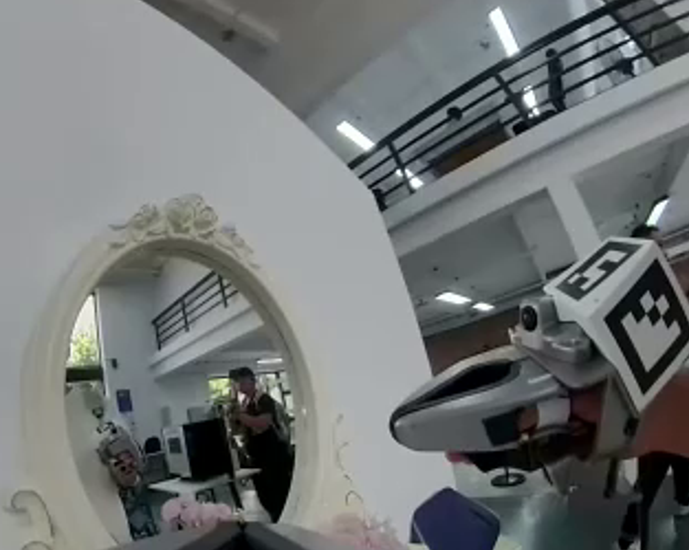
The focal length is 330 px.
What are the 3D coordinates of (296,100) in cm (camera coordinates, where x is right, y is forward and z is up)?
(-55.0, 465.2, 245.6)

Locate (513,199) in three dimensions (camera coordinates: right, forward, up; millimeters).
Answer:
(1470, 3021, 689)

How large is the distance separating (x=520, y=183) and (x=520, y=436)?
3262 millimetres

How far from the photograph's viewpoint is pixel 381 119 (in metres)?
5.200

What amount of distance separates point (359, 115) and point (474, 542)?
5.267m

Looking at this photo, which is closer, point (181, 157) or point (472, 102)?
point (181, 157)

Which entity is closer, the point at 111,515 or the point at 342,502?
the point at 111,515

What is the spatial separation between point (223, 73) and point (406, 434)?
45.08 inches

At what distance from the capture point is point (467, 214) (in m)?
3.316

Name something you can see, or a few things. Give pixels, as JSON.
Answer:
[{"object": "mirror", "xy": [183, 386]}]

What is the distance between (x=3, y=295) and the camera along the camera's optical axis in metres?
0.270

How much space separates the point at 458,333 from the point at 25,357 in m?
7.284

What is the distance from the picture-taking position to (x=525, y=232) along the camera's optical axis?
4.035 metres

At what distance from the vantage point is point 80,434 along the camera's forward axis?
288 mm

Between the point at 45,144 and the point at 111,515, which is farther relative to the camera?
the point at 45,144

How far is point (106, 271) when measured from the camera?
15.40 inches

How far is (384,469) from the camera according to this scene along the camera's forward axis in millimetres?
764

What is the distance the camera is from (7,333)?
0.258m
